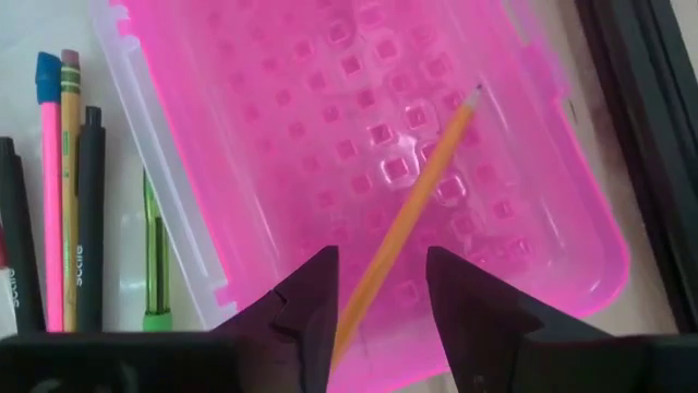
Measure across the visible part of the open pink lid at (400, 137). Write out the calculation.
Physical span ≈ 13.9 cm
Opposite edges: (202, 216), (559, 75)
Apparent span = √((559 - 202)² + (216 - 75)²) = 384 px
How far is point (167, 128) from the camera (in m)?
0.129
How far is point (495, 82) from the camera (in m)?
0.143
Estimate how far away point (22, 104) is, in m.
0.179
